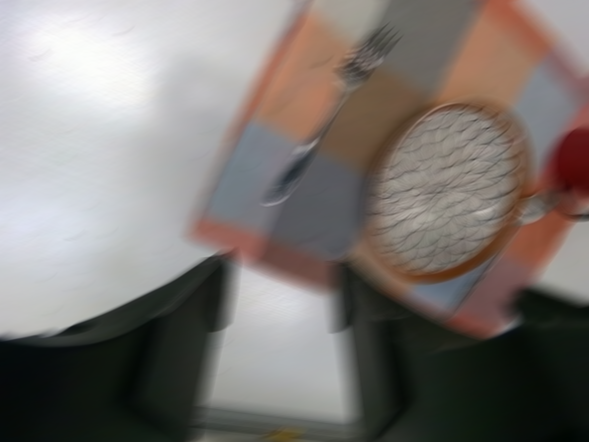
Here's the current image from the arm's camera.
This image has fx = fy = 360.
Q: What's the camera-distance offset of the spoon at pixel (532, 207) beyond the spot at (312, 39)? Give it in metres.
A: 0.145 m
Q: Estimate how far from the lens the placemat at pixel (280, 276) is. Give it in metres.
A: 0.392 m
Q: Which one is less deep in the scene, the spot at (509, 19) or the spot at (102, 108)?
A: the spot at (102, 108)
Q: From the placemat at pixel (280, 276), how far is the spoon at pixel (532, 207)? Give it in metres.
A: 0.343 m
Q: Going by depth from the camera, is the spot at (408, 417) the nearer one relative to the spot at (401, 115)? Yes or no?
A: yes
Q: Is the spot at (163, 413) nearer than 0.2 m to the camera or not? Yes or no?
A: yes
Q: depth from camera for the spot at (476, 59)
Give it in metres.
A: 0.384 m
